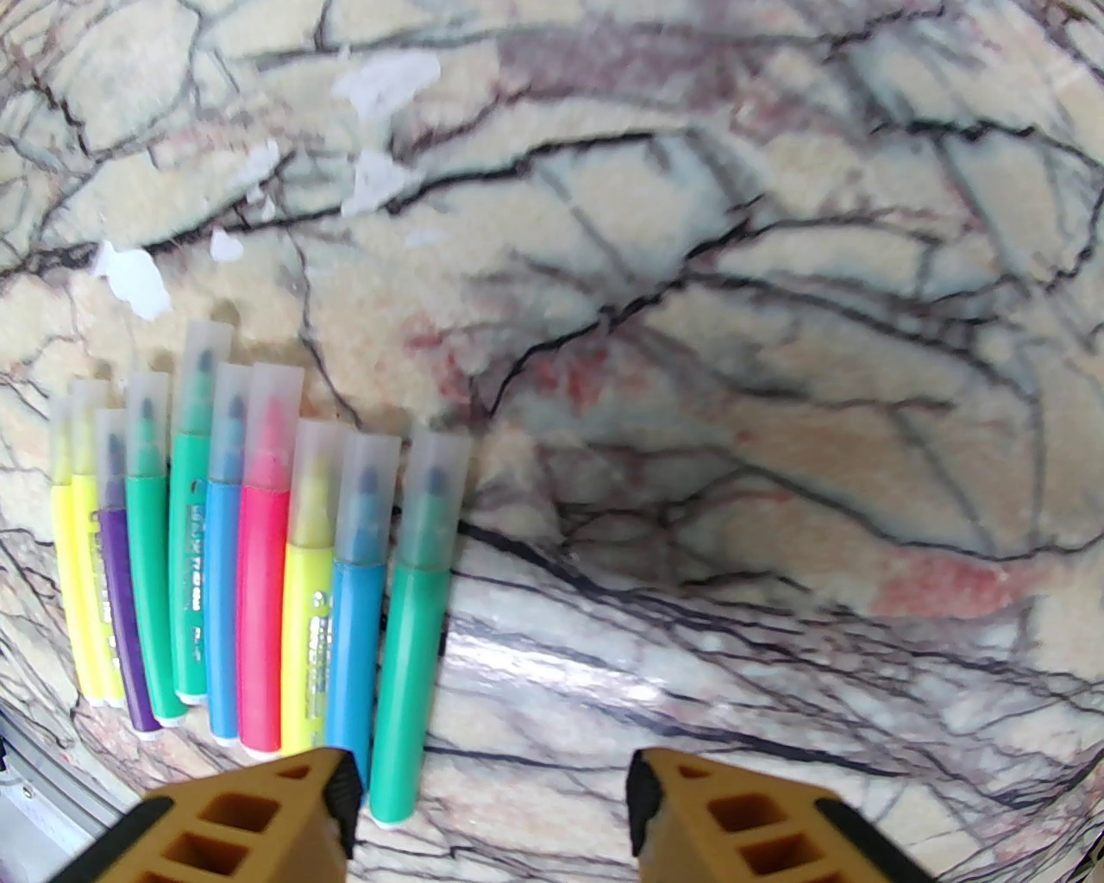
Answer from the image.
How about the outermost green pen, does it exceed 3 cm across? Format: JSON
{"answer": false}
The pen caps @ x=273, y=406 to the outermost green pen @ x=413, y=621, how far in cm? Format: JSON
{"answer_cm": 7.0}
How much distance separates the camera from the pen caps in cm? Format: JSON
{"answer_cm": 15.2}
